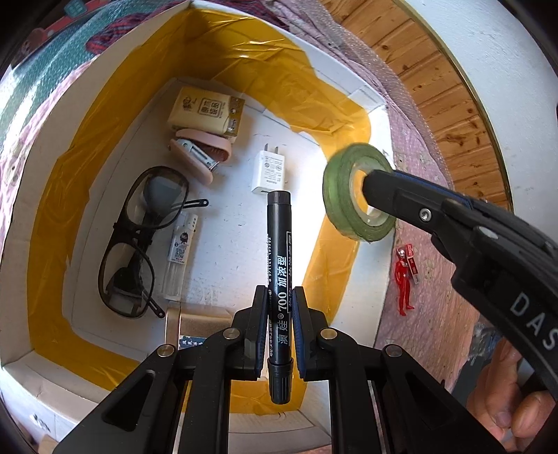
Q: I want the one farther from the camera, the spot at pixel (227,65) or the spot at pixel (434,189).
A: The spot at pixel (227,65).
Q: What distance separates the spot at pixel (227,65) from the spot at pixel (211,281)? Measure in mm.
A: ~227 mm.
Q: From where this photo was taken, how far away is the spot at pixel (431,294)? Measure in mm.
A: ~393 mm.
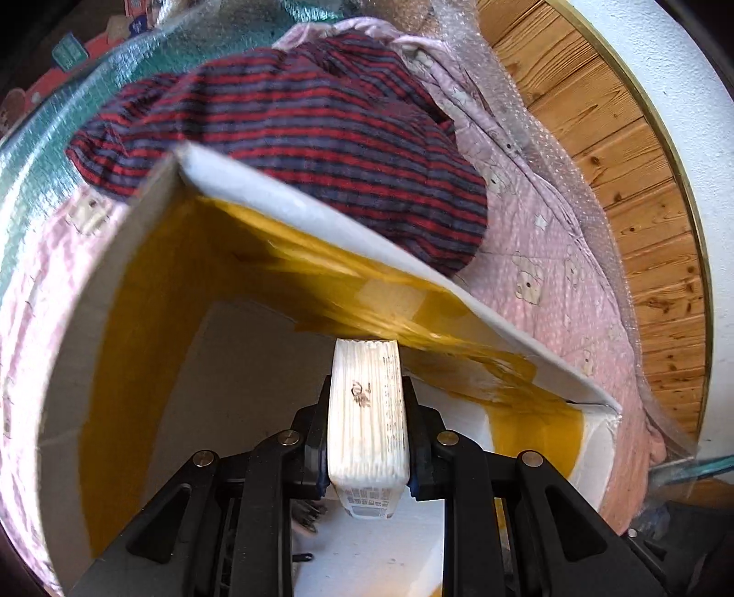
Q: I want the one farther from the camera, the spot at pixel (314,518) or the spot at pixel (511,117).
A: The spot at pixel (511,117).
Q: What distance separates the spot at pixel (511,117) from the spot at pixel (424,256)? Measure in mm.
A: ~264 mm.
Q: From where this photo was taken, how far away is the spot at pixel (251,248)? Measure in mm.
A: ~76 mm.
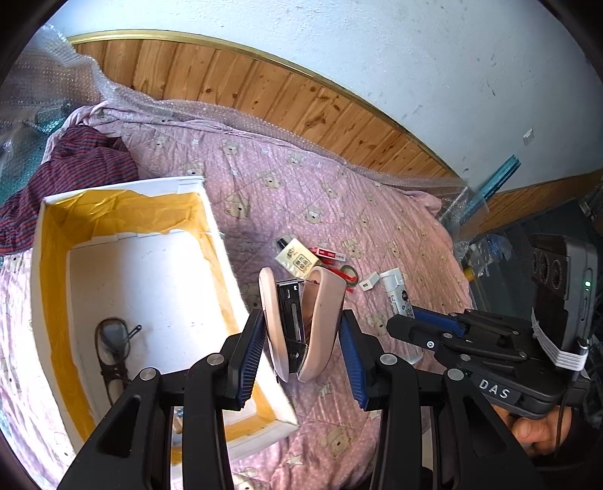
Q: I want the one farther from the camera, the spot at pixel (443,225) or the spot at pixel (187,340).
A: The spot at pixel (443,225).
Q: What distance separates the spot at pixel (181,133) from the spot at pixel (216,92)? Measure in mm.
A: ~130 mm.
Q: From where this photo was taken, how far away is the spot at pixel (408,261)? Measure in mm.
A: ~659 mm.
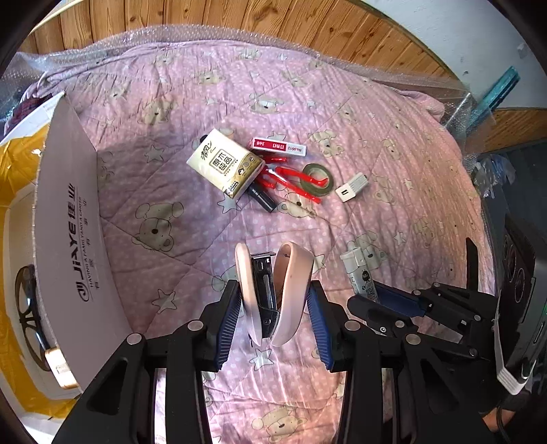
Q: I want the one farther from the camera, the spot at pixel (270,209) or the spot at pixel (320,318).
A: The spot at pixel (270,209).
Q: What distance separates the spot at pixel (164,71) from the spot at pixel (270,209)? Measure in mm.
A: ~352 mm.
Q: From where this photo was taken, how far away is the spot at pixel (250,150)? Measure in mm.
A: ~243 mm.
